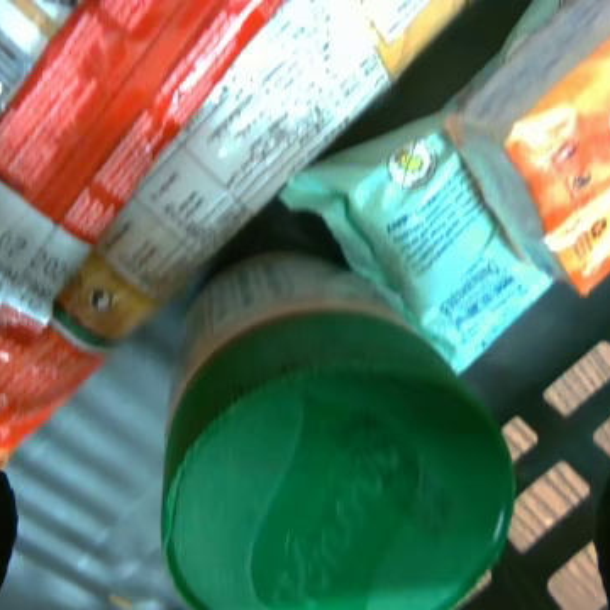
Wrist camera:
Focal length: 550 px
My fingers reach the green lid once I move 0.009 m to the right, 0.000 m up and 0.006 m forward.
